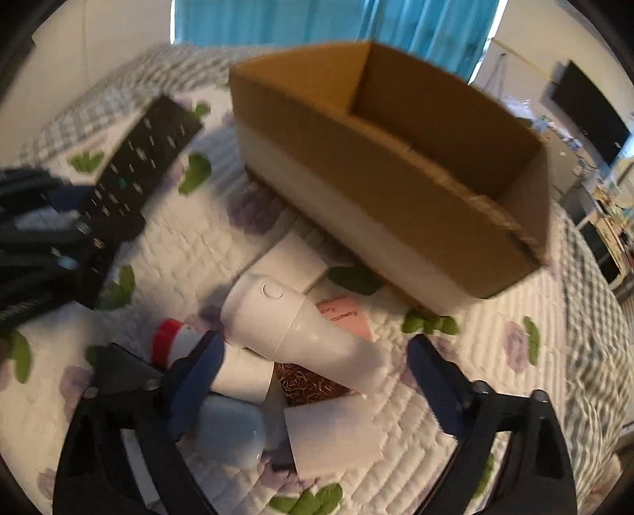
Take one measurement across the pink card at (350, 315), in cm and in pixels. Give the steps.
Real size ≈ 3.8 cm
Opposite edges: (330, 299), (373, 332)
Size in the image = √((373 − 330)² + (332 − 299)²) = 54 px
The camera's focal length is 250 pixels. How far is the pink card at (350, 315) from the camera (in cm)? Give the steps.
Distance from the camera = focal length × real size / size in the image = 250 × 3.8 / 54 = 17.6 cm
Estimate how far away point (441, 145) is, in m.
0.222
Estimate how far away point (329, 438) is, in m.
0.115
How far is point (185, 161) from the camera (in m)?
0.192
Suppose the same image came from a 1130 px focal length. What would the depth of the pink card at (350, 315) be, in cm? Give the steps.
Distance from the camera = focal length × real size / size in the image = 1130 × 3.8 / 54 = 79.5 cm
